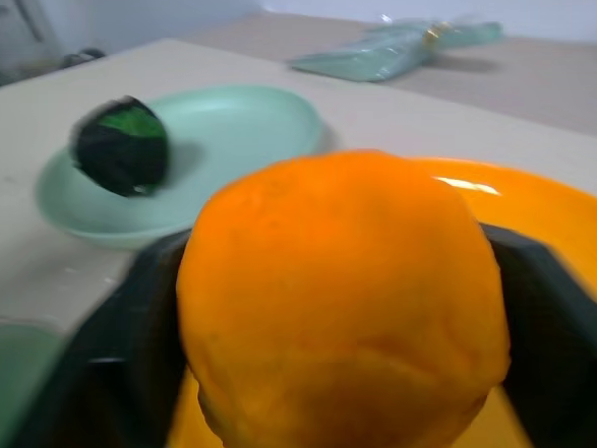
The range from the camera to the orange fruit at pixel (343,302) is 6 centimetres.
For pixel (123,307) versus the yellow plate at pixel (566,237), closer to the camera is pixel (123,307).
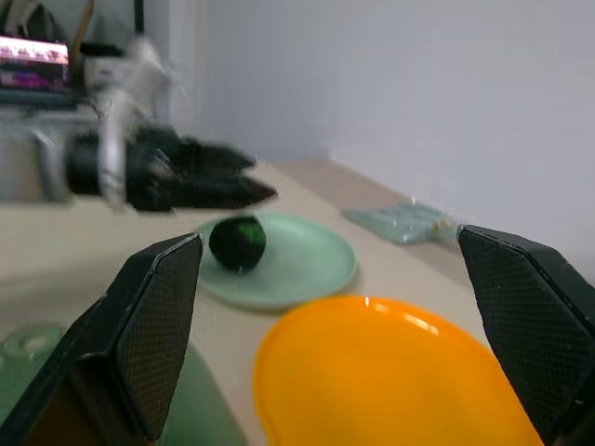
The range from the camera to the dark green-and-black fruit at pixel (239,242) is 38 centimetres.
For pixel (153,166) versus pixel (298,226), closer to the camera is pixel (153,166).
